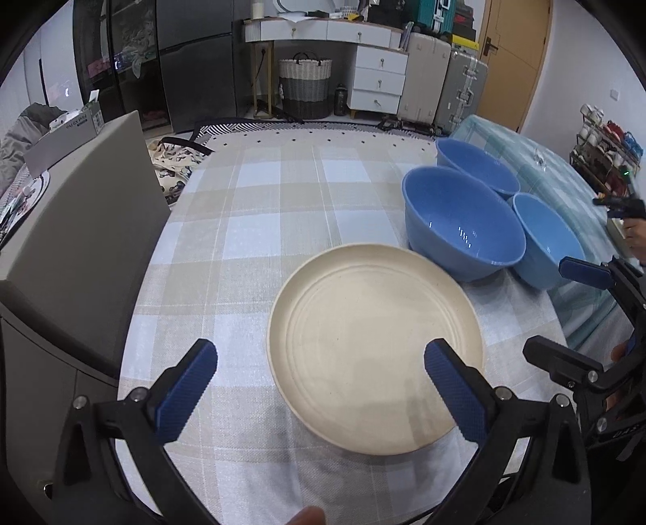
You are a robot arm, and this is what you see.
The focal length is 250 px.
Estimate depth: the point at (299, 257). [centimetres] about 29.1 cm
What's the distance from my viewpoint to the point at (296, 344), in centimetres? about 21.4 cm
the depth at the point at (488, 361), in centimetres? about 22.0 cm
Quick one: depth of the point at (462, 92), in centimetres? about 122.3 cm
